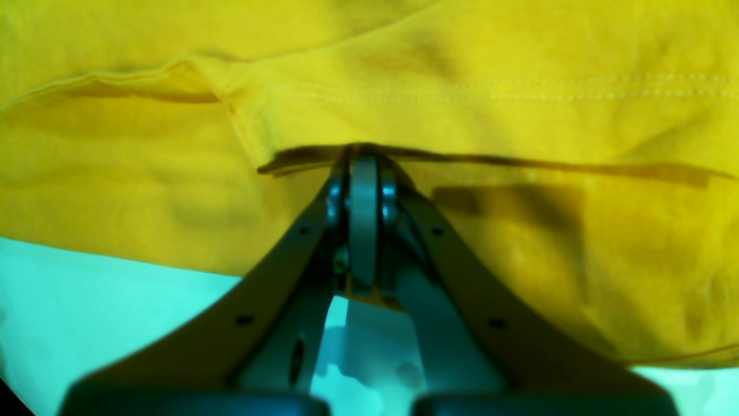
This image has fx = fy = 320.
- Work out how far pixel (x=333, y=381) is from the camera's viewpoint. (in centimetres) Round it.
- 14cm.
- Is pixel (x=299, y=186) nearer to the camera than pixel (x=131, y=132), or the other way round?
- Pixel (x=299, y=186).
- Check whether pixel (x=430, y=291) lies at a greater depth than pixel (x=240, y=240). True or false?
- False.
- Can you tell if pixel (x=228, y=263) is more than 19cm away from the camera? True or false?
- False.
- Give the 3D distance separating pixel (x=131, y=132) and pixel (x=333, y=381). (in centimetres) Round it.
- 15cm.
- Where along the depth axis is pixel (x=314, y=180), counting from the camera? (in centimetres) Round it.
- 13cm.
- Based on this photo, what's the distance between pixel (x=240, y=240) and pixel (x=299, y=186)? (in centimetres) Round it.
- 4cm.
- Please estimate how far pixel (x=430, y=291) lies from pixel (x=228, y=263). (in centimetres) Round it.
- 10cm.
